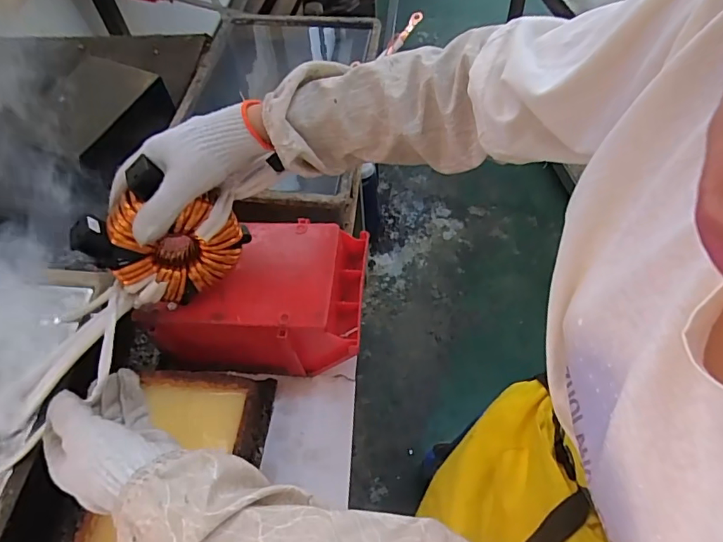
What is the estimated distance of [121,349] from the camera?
613 millimetres

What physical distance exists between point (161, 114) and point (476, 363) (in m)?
1.045

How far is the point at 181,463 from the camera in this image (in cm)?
34.0

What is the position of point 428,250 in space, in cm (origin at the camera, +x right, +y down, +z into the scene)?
(23.1, -7.0, 166.2)

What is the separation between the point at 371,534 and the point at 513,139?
0.951 ft

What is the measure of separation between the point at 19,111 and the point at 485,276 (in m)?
1.304

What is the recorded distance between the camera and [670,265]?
237 mm

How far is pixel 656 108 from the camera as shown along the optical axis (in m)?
0.251

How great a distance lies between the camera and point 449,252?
65.03 inches

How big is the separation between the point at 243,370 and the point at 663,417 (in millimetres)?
472

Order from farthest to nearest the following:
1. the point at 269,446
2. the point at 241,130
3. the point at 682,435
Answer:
1. the point at 269,446
2. the point at 241,130
3. the point at 682,435

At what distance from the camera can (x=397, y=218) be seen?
1.745 metres

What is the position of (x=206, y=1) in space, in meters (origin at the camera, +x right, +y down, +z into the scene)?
(-0.429, -0.747, 1.364)

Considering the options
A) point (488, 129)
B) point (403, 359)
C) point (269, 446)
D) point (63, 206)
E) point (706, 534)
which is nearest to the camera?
point (706, 534)

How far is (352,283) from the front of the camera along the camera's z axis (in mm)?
568

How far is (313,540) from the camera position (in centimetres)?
30.1

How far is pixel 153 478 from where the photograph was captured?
0.328m

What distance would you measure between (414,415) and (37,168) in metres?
1.071

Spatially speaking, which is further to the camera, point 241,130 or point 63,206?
point 63,206

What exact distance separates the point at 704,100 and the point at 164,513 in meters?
0.377

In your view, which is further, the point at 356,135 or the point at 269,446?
the point at 269,446

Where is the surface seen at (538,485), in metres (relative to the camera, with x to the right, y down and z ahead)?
(0.158, 0.191, 0.431)

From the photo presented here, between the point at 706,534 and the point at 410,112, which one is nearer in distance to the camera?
the point at 706,534
